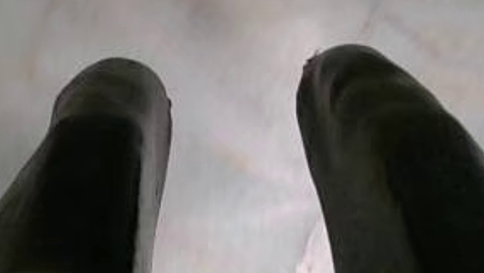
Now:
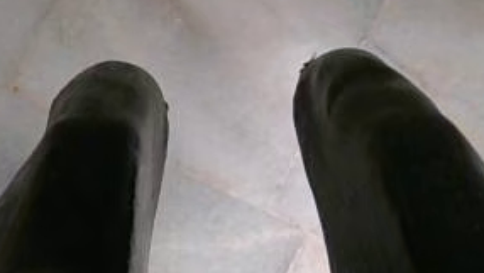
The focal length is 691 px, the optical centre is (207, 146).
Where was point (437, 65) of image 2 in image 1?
[448, 34]
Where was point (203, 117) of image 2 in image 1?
[220, 94]
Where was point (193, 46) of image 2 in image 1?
[207, 24]
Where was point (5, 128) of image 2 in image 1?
[23, 112]
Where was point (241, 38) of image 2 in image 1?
[254, 14]
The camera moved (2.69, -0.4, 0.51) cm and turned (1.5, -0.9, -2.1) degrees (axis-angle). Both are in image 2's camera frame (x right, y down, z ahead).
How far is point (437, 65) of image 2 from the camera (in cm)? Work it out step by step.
Same point in image 1: (448, 34)
Lens distortion: small
Corrected for the turn = (448, 34) rotated by (-1.5, 0.9, 2.1) degrees = (463, 61)
Parallax in x = 463 - 437 = 26 px
Pixels from centre = 463 - 207 = 256 px
Depth = (focal length × move right - pixels from centre × move ahead) / parallax = (691 × 2.69 - 256 × 0.51) / 26 = (1858.79 - 130.56) / 26 = 1728.23 / 26 = 66.5 cm
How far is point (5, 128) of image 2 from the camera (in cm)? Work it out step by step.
Same point in image 1: (23, 112)
Lens distortion: small
Corrected for the turn = (23, 112) rotated by (-1.5, 0.9, 2.1) degrees = (36, 124)
Parallax in x = 36 - 5 = 31 px
Pixels from centre = 36 - 207 = -171 px
Depth = (focal length × move right - pixels from centre × move ahead) / parallax = (691 × 2.69 - (-171) × 0.51) / 31 = (1858.79 - (-87.21)) / 31 = 1946 / 31 = 62.8 cm
